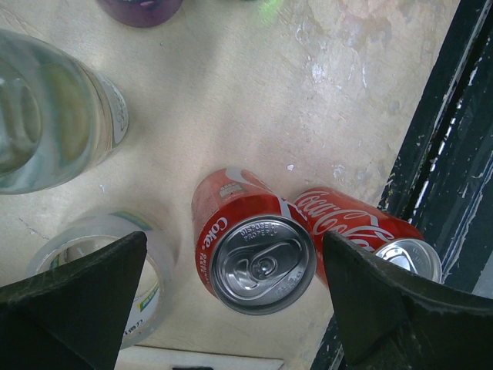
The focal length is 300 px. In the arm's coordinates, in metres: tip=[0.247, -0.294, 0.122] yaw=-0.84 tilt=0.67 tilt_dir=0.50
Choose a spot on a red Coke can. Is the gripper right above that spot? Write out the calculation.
Red Coke can: pixel (262, 263)
Spot straight below the gripper: (233, 238)
Gap right in the image ≈ 0.013 m
Gap up in the image ≈ -0.011 m
Image right, in the arm's axes = (cos(yaw), sin(yaw)) = (cos(-0.84), sin(-0.84)) = (0.667, -0.745)
Image up, in the arm's axes = (-sin(yaw), cos(yaw)) = (0.745, 0.667)
Move = gap right · image right + gap up · image up = 0.013 · (0.667, -0.745) + (-0.011) · (0.745, 0.667) = (0.000, -0.017) m
Goal = tip + move = (0.247, -0.294) + (0.000, -0.017) = (0.247, -0.311) m
Length of the move = √(0.000² + (-0.017)²) = 0.017 m
Lined up (within 0.02 m)? 0.017 < 0.02, so yes
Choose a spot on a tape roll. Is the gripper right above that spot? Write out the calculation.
Tape roll: pixel (163, 266)
Spot straight below the gripper: (233, 238)
Gap right in the image ≈ -0.042 m
Gap up in the image ≈ -0.041 m
Image right, in the arm's axes = (cos(yaw), sin(yaw)) = (cos(-0.84), sin(-0.84)) = (0.667, -0.745)
Image up, in the arm's axes = (-sin(yaw), cos(yaw)) = (0.745, 0.667)
Move = gap right · image right + gap up · image up = -0.042 · (0.667, -0.745) + (-0.041) · (0.745, 0.667) = (-0.059, 0.004) m
Goal = tip + move = (0.247, -0.294) + (-0.059, 0.004) = (0.188, -0.290) m
Length of the move = √((-0.059)² + 0.004²) = 0.059 m
Lined up (within 0.02 m)? 0.059 ≥ 0.02, so no
